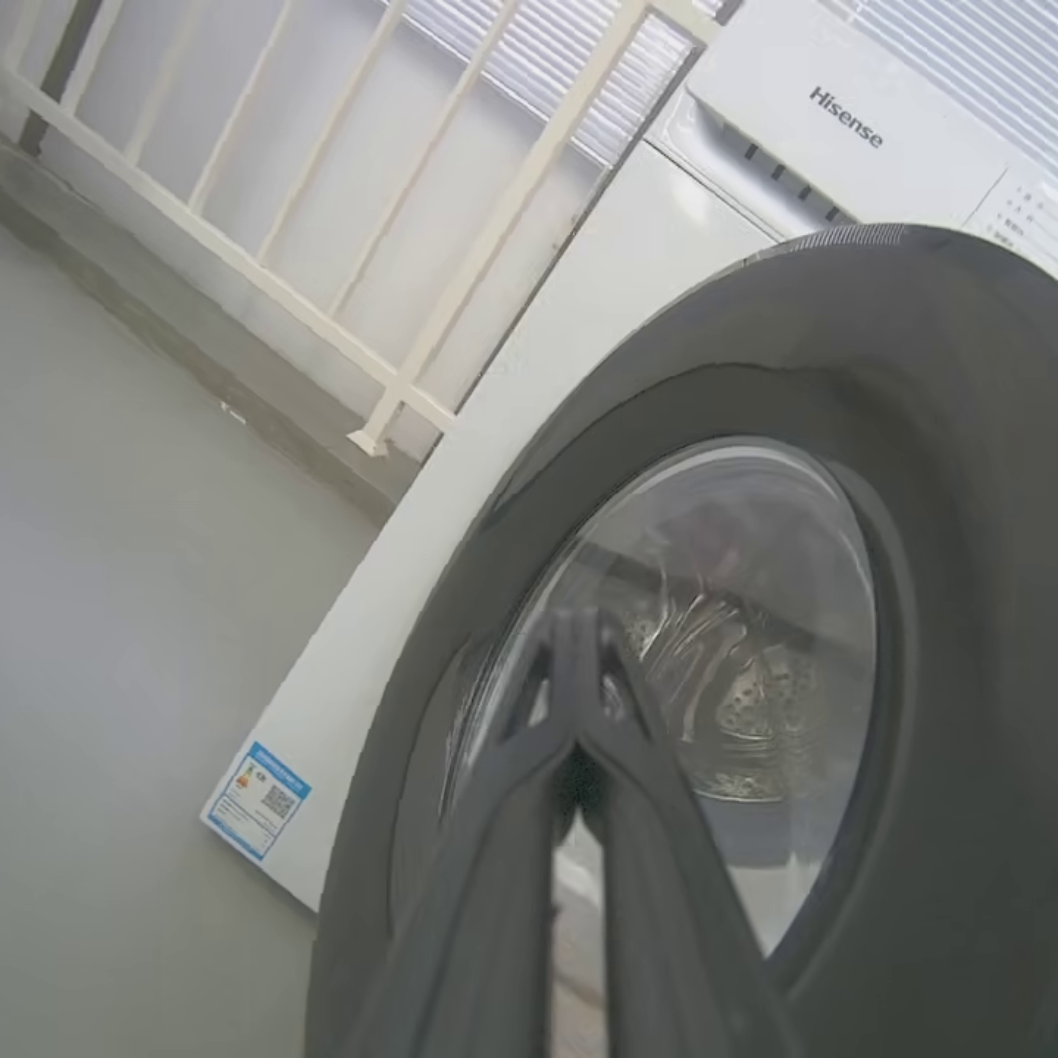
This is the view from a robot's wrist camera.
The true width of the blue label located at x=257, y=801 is 7.2 centimetres.
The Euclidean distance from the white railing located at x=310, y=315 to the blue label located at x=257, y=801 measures 122.6 centimetres.
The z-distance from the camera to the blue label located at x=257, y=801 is 67.9 centimetres.
